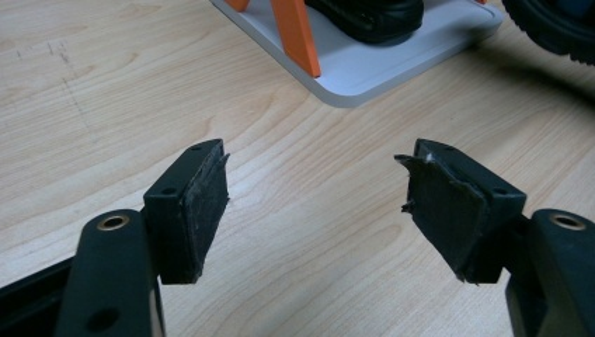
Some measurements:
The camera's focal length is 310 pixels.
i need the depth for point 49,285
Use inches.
2.5 in
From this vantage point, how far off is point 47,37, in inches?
9.8 in
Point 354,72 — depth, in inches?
9.5 in
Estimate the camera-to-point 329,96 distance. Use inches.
8.9 in
